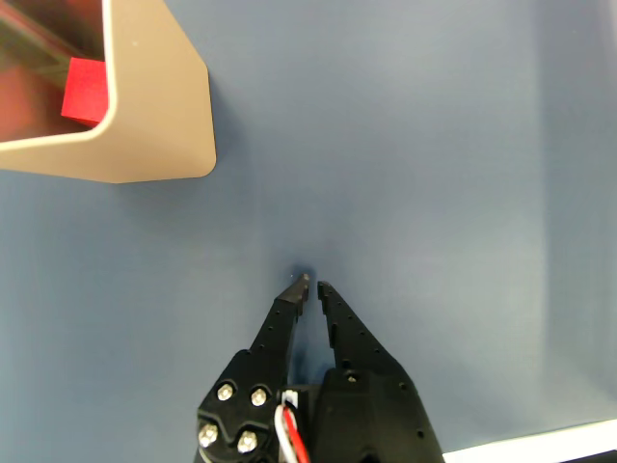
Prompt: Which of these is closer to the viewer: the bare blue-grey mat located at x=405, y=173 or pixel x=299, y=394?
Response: Of pixel x=299, y=394 and the bare blue-grey mat located at x=405, y=173, the one nearer the lens is pixel x=299, y=394.

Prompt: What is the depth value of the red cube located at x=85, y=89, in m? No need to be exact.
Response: From where the picture was taken, the red cube located at x=85, y=89 is about 0.12 metres away.

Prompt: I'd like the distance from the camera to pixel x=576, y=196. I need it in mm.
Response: The distance between the lens and pixel x=576, y=196 is 155 millimetres.

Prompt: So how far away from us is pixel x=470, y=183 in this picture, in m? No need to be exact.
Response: Pixel x=470, y=183 lies at roughly 0.15 metres from the camera.

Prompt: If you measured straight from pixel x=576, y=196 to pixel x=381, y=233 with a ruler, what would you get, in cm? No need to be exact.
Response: The direct distance between pixel x=576, y=196 and pixel x=381, y=233 works out to 13 centimetres.

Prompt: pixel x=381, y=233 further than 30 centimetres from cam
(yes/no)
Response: No.

